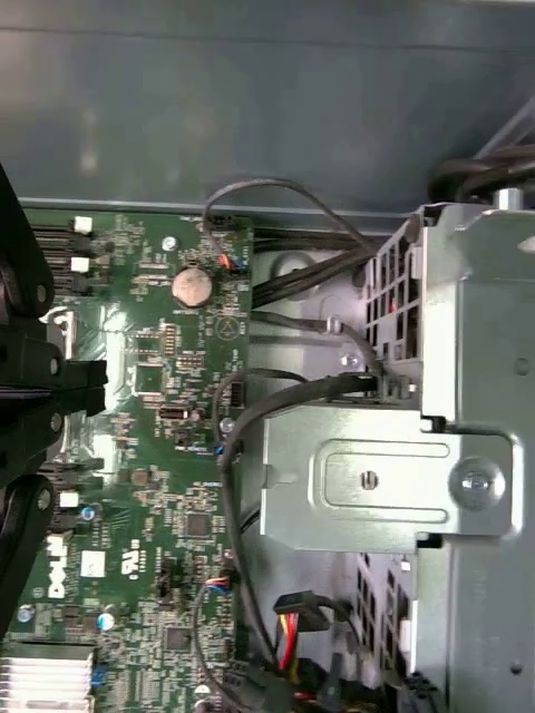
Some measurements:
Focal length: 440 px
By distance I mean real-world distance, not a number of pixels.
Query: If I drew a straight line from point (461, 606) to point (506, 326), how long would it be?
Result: Approx. 3.8 inches.
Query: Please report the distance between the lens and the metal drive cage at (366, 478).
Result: Approx. 5.8 inches.
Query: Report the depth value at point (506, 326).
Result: Approx. 5.9 inches.
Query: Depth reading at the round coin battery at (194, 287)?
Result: Approx. 8.9 inches.
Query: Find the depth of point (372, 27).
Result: Approx. 4.3 inches.
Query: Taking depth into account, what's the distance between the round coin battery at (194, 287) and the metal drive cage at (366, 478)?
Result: Approx. 5.1 inches.
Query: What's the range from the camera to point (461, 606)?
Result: Approx. 5.8 inches.
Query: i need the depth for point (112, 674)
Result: Approx. 8.7 inches.
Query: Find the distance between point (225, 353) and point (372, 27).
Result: Approx. 6.1 inches.
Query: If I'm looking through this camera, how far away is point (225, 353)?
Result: Approx. 9.1 inches.
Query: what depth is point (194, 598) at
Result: Approx. 8.9 inches.
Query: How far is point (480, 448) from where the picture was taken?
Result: Approx. 5.8 inches.
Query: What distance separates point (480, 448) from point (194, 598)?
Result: Approx. 6.4 inches.
